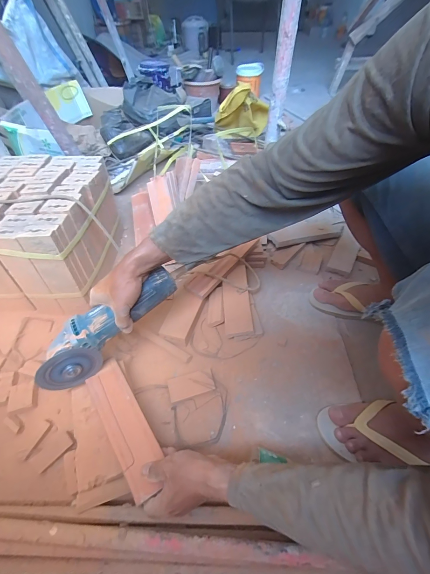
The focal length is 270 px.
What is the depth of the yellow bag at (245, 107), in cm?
110.5
